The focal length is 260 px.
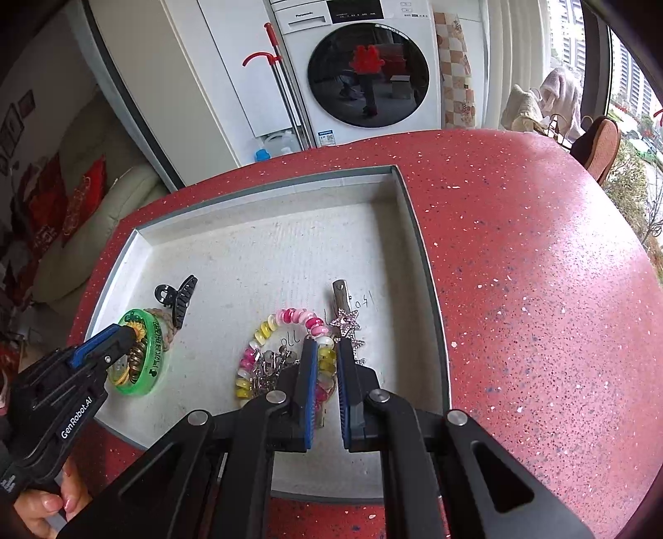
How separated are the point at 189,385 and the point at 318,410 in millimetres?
95

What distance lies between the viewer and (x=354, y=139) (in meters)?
1.010

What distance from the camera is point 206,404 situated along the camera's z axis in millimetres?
140

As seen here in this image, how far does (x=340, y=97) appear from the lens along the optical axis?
2.743ft

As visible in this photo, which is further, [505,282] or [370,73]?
[370,73]

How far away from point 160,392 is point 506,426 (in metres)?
0.230

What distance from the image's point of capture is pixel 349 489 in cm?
9.9

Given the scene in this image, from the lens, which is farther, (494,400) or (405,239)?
(405,239)

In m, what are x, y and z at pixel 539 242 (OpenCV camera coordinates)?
(0.173, -0.032, 0.149)

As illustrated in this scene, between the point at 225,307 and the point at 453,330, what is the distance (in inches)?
6.17

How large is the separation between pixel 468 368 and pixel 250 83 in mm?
1167

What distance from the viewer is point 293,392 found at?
84 millimetres

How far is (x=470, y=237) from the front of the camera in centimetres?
16.7

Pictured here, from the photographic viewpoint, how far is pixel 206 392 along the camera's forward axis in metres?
0.145

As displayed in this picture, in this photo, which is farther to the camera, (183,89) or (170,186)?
(170,186)

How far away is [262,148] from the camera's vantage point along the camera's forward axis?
40.28 inches

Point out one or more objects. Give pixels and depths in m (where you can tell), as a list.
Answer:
- pink-and-yellow bead bracelet (285, 317)
- star hairpin (346, 316): 0.144 m
- silver brooch (268, 364): 0.142 m

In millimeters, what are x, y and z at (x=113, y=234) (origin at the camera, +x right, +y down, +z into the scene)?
(-383, -87, 338)
